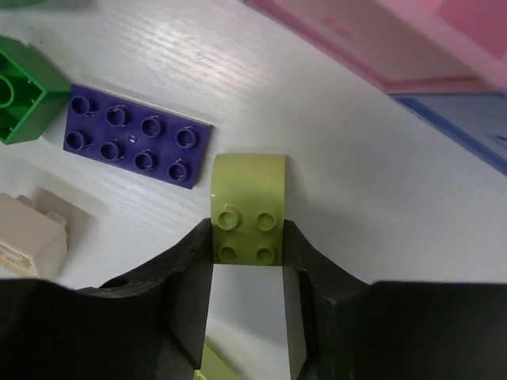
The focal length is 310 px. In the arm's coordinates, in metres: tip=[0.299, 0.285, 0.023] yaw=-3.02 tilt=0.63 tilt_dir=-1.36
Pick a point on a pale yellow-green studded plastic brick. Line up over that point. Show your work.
Pale yellow-green studded plastic brick: at (247, 181)
Spot straight below the gripper: (248, 227)
Error right in the picture ≈ 0.001 m
Error up in the picture ≈ 0.025 m
Picture right, in the arm's axes = (cos(yaw), sin(yaw)) = (cos(-3.02), sin(-3.02)) = (-0.993, -0.121)
Picture up, in the arm's axes = (-sin(yaw), cos(yaw)) = (0.121, -0.993)
Move = error right × picture right + error up × picture up = 0.001 × (-0.993, -0.121) + 0.025 × (0.121, -0.993) = (0.002, -0.025) m
Target = tip + move = (0.299, 0.285) + (0.002, -0.025) = (0.301, 0.260) m
Length of the move = √(0.002² + (-0.025)²) = 0.025 m
Already lined up (within 0.02 m)? 0.025 ≥ 0.02, so no
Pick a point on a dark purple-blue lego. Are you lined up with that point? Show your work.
Dark purple-blue lego: at (115, 131)
Spot straight below the gripper: (248, 227)
Error right in the picture ≈ -0.061 m
Error up in the picture ≈ 0.046 m
Picture right, in the arm's axes = (cos(yaw), sin(yaw)) = (cos(-3.02), sin(-3.02)) = (-0.993, -0.121)
Picture up, in the arm's axes = (-sin(yaw), cos(yaw)) = (0.121, -0.993)
Move = error right × picture right + error up × picture up = -0.061 × (-0.993, -0.121) + 0.046 × (0.121, -0.993) = (0.066, -0.038) m
Target = tip + move = (0.299, 0.285) + (0.066, -0.038) = (0.365, 0.247) m
Length of the move = √(0.066² + (-0.038)²) = 0.076 m
Lined up (within 0.02 m)? 0.076 ≥ 0.02, so no
